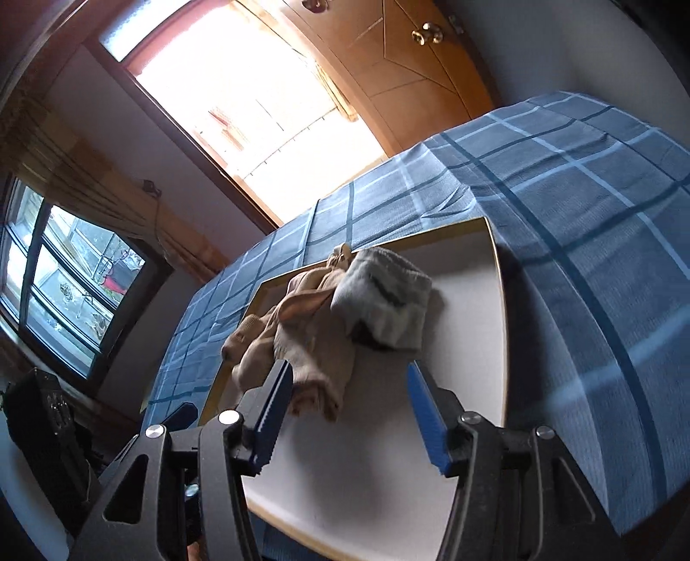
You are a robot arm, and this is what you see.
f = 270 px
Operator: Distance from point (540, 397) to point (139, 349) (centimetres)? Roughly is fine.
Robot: 207
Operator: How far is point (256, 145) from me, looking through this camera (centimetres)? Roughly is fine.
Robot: 179
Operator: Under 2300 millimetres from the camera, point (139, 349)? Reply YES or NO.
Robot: YES
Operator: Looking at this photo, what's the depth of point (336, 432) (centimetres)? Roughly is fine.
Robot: 19
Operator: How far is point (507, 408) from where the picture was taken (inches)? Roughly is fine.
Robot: 5
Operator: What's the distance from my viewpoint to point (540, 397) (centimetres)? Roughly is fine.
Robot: 12
